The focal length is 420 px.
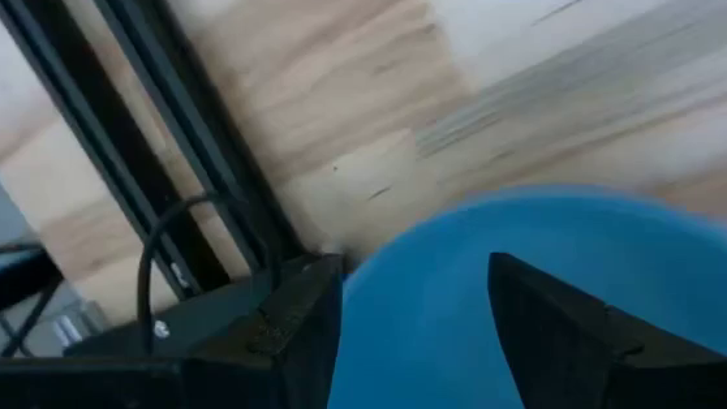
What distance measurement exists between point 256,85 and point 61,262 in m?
0.191

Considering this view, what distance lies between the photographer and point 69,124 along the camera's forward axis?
20.9 centimetres

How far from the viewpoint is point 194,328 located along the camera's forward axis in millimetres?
222

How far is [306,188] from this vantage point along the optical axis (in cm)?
20.1

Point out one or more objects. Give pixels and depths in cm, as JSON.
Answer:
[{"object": "blue bowl", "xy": [412, 339], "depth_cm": 19.4}]

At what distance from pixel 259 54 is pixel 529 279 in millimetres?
151

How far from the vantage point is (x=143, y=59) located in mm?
188

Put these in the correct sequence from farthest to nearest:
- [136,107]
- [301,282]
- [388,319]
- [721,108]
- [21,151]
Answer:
[21,151], [136,107], [388,319], [721,108], [301,282]

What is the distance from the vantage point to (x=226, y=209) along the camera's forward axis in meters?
0.202

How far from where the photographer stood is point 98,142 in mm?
211

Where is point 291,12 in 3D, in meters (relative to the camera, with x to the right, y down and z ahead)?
(-0.030, -0.080, 0.175)

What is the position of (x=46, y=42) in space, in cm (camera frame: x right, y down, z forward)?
(-14.8, -7.6, 19.9)

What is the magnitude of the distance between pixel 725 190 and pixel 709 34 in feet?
0.182

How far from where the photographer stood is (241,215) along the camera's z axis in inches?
7.89

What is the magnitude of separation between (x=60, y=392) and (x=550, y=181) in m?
0.165

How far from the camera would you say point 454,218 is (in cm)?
16.3

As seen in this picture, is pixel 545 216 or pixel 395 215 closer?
pixel 545 216

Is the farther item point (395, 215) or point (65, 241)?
point (65, 241)
